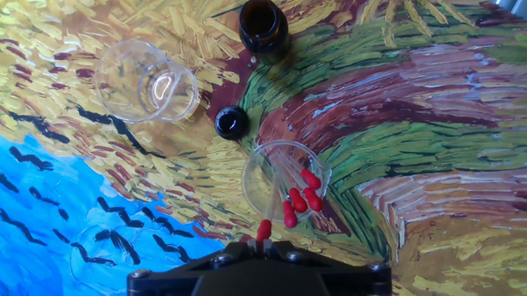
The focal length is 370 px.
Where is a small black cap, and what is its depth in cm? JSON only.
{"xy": [231, 117], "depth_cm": 47.0}
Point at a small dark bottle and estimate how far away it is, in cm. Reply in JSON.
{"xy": [264, 30], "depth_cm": 39.1}
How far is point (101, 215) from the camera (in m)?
0.51
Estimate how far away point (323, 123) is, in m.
0.48
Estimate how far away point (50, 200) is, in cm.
51.6
